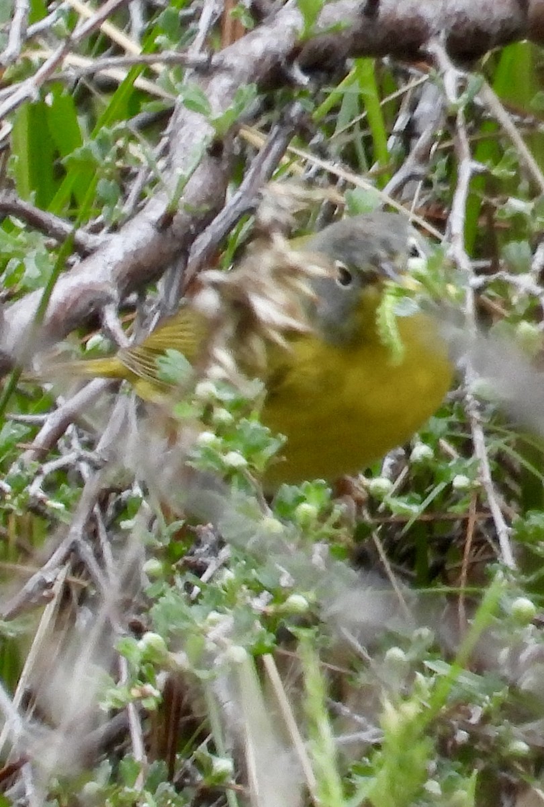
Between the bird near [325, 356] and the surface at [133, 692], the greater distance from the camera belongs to the bird near [325, 356].
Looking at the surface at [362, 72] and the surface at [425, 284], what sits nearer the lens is the surface at [425, 284].
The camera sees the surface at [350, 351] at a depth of 37.8 centimetres.
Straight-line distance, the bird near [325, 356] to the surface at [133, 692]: 11.8 centimetres.
